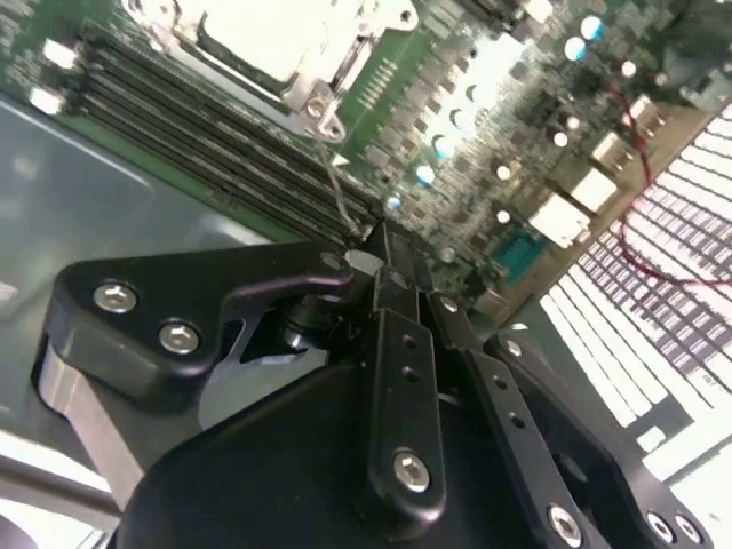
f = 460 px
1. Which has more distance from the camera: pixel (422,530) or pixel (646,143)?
Pixel (646,143).
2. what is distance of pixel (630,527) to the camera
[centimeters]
Around 7.9 cm.
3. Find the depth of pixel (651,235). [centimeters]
Around 17.4 cm.
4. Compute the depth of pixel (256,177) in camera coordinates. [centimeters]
Around 21.8 cm.
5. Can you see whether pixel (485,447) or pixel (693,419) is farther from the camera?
Pixel (693,419).
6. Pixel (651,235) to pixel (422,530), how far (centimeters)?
Around 16.1 cm.
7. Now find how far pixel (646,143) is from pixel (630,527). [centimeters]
Around 17.4 cm.
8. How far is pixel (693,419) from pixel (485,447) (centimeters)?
Around 8.7 cm.
